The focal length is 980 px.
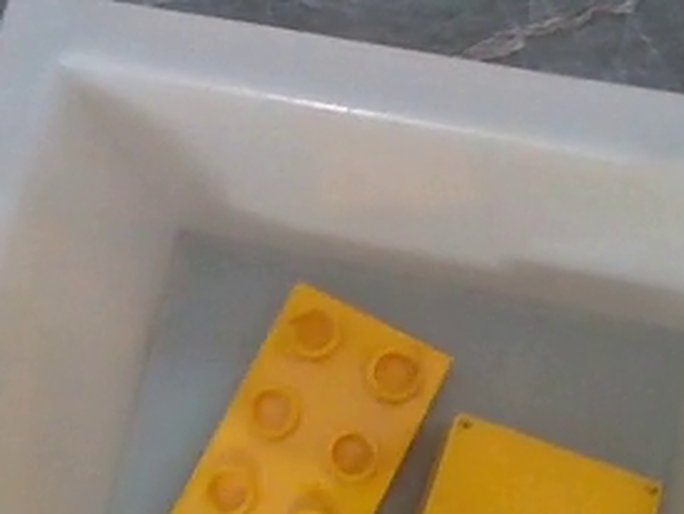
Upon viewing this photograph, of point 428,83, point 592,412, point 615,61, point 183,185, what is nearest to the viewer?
point 428,83

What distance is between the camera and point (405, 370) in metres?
0.18

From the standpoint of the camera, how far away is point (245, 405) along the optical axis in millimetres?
173

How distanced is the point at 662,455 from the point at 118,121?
11.5cm

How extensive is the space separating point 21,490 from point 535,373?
96 mm

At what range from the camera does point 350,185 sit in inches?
5.75

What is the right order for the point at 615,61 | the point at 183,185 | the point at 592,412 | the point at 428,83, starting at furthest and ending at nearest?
the point at 615,61
the point at 592,412
the point at 183,185
the point at 428,83

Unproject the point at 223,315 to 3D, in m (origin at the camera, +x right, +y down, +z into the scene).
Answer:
(-0.023, 0.011, 0.189)

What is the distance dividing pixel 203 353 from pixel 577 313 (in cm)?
7.1

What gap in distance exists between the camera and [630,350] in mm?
186

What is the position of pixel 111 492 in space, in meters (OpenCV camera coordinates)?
(-0.044, 0.044, 0.180)

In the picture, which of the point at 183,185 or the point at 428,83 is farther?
the point at 183,185

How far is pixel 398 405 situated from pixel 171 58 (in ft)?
0.26

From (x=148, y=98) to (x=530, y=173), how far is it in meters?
0.05

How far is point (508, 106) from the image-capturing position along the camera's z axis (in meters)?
0.12

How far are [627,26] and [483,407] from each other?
8.5 cm

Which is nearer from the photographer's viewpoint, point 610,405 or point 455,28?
point 610,405

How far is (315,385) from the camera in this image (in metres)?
0.17

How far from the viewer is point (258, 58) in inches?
4.78

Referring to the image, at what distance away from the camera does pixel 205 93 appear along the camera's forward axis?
0.12 metres

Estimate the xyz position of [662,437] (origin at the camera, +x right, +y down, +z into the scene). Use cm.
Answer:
(5.7, 3.2, 18.2)

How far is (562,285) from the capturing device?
172 millimetres

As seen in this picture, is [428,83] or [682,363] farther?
[682,363]
